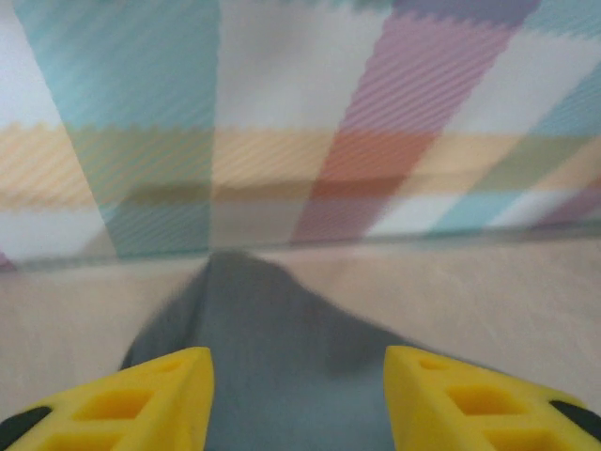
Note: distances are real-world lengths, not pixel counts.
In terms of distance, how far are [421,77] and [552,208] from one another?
345 mm

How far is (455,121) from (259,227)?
195mm

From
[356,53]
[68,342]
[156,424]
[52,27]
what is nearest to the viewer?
[156,424]

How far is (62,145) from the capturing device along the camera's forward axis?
0.227 m

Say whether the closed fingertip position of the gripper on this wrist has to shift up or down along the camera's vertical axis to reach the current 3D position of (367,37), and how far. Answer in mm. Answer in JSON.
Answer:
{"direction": "up", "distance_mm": 140}

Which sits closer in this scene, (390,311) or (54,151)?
(54,151)

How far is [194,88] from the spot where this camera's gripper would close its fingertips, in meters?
0.174

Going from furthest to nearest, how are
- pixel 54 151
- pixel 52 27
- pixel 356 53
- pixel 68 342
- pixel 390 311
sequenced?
pixel 390 311 > pixel 68 342 > pixel 54 151 > pixel 356 53 > pixel 52 27

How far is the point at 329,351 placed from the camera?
1.143 ft

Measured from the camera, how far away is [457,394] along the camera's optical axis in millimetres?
70

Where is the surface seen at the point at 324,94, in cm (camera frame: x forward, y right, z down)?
(23.2, 1.9, -8.4)

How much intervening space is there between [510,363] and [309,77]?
363mm

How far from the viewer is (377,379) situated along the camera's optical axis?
0.343 m

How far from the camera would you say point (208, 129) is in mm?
239

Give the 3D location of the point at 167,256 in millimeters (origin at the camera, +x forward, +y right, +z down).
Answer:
(367, -127, 29)

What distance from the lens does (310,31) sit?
19.3cm

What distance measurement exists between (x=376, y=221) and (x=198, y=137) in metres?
0.224

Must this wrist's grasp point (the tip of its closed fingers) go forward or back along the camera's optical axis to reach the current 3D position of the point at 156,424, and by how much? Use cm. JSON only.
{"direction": "back", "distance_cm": 3.3}

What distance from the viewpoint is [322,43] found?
201mm

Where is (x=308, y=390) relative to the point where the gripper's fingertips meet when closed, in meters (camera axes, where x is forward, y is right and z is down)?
(0.234, 0.011, 0.110)

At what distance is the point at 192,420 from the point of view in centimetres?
7.7

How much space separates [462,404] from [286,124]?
210mm

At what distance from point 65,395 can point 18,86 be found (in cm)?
18.8

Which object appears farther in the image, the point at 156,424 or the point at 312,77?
the point at 312,77

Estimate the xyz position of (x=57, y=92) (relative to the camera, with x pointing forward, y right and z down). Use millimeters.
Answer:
(196, -127, -72)

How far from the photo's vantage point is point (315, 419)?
0.317 metres

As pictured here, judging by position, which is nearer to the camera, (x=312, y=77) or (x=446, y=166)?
(x=312, y=77)
